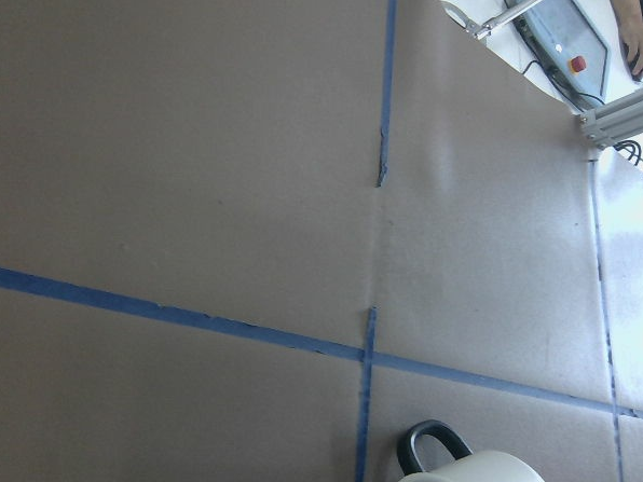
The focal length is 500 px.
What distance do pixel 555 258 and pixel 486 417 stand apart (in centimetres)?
23.6

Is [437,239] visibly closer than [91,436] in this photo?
No

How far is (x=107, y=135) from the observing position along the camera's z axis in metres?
0.30

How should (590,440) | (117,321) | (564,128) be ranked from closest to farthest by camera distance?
(117,321) → (590,440) → (564,128)

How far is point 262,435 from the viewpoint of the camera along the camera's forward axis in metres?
0.32

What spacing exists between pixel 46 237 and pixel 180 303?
8.2cm

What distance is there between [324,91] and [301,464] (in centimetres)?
29.1

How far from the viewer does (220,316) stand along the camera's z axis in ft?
1.05

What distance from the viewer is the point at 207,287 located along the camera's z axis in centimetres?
32.0

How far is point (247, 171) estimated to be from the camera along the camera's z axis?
1.178 feet

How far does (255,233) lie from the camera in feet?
1.15

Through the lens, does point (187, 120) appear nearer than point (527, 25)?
Yes

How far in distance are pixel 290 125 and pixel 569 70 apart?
0.76 m

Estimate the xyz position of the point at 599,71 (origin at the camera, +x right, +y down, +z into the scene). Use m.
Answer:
(0.571, -0.348, 1.028)

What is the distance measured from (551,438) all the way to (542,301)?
0.14 meters

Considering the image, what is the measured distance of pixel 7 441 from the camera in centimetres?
23.9

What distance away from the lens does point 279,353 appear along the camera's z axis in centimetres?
34.1

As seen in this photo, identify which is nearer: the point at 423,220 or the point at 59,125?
the point at 59,125

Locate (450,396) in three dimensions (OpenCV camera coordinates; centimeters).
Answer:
(11.1, 13.4, 43.2)

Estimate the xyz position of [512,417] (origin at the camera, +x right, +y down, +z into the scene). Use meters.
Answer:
(0.182, 0.169, 0.477)

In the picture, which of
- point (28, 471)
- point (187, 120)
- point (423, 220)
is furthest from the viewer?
point (423, 220)

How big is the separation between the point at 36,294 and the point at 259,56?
23.7 cm

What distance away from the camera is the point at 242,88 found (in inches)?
14.67
